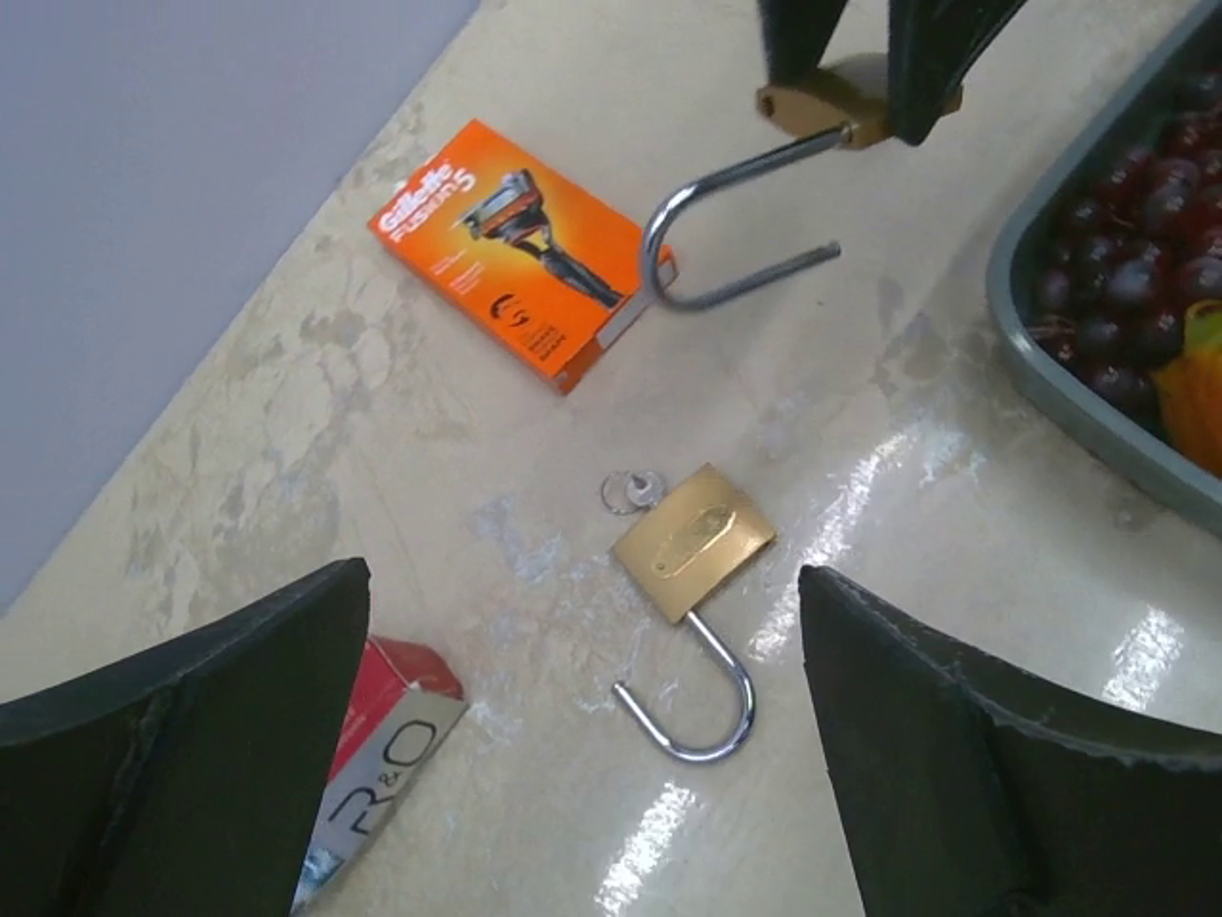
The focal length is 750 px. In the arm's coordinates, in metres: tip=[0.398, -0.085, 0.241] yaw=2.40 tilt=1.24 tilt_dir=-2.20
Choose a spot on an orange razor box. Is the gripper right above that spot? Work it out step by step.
Orange razor box: pixel (510, 239)
Where the gripper would land: (734, 685)
Offset right in the picture ≈ -0.114 m
Offset up in the picture ≈ 0.251 m
Picture right, in the arm's axes = (cos(yaw), sin(yaw)) = (cos(2.40), sin(2.40)) = (-0.737, 0.675)
Picture up, in the arm's axes = (-sin(yaw), cos(yaw)) = (-0.675, -0.737)
Move = offset right * picture right + offset up * picture up = -0.114 * (-0.737, 0.675) + 0.251 * (-0.675, -0.737) = (-0.085, -0.262) m
Goal = tip + move = (0.398, -0.085) + (-0.085, -0.262) = (0.313, -0.347) m
Distance to move = sqrt((-0.085)^2 + (-0.262)^2) = 0.275 m
Lined up (within 0.02 m)? 0.275 >= 0.02, so no
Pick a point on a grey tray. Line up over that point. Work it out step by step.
Grey tray: pixel (1180, 486)
Where the gripper would land: (734, 685)
Offset right in the picture ≈ 0.182 m
Offset up in the picture ≈ 0.065 m
Picture right, in the arm's axes = (cos(yaw), sin(yaw)) = (cos(2.40), sin(2.40)) = (-0.737, 0.675)
Picture up, in the arm's axes = (-sin(yaw), cos(yaw)) = (-0.675, -0.737)
Move = offset right * picture right + offset up * picture up = 0.182 * (-0.737, 0.675) + 0.065 * (-0.675, -0.737) = (-0.178, 0.075) m
Goal = tip + move = (0.398, -0.085) + (-0.178, 0.075) = (0.220, -0.010) m
Distance to move = sqrt((-0.178)^2 + 0.075^2) = 0.193 m
Lined up before moving (within 0.02 m)? 0.193 >= 0.02, so no
